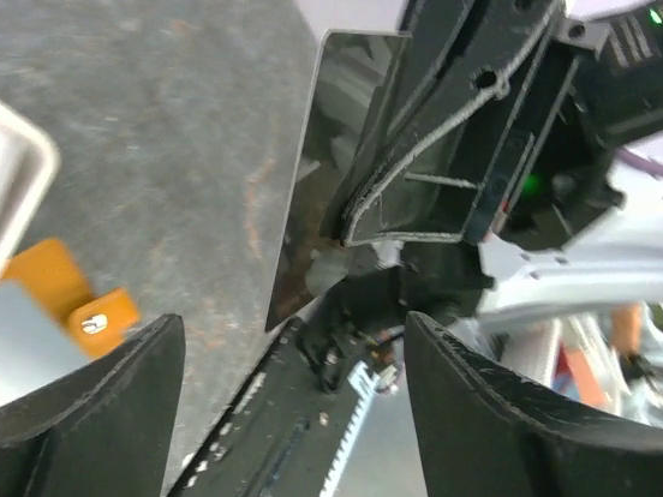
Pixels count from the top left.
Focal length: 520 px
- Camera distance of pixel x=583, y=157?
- 30.5 cm from the camera.
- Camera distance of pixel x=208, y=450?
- 35.4 cm from the camera.
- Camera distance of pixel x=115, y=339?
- 27.4 cm from the camera.
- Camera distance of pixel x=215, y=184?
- 44.2 cm from the camera.
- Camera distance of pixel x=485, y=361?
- 10.6 cm from the camera.
